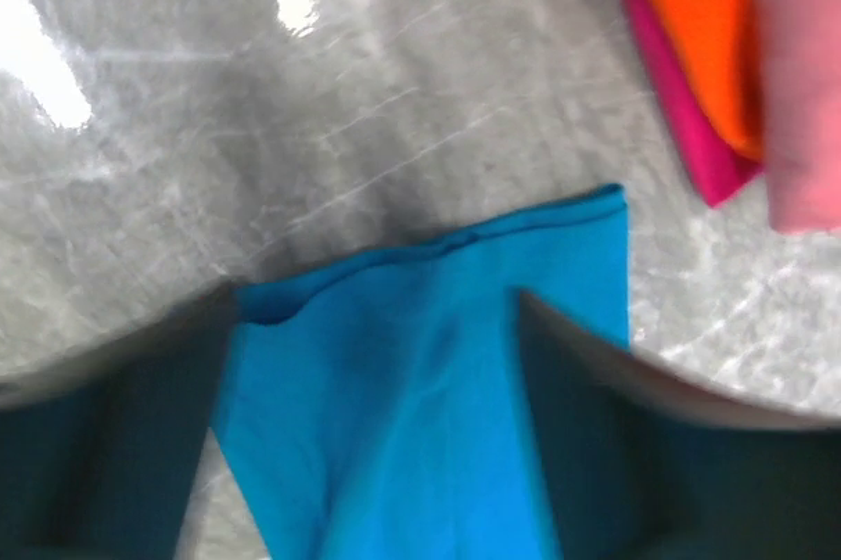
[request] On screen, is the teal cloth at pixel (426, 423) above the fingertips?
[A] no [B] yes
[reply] [A]
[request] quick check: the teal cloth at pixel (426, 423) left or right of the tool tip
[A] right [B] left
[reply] [A]
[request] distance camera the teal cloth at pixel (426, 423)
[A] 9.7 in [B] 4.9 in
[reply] [A]
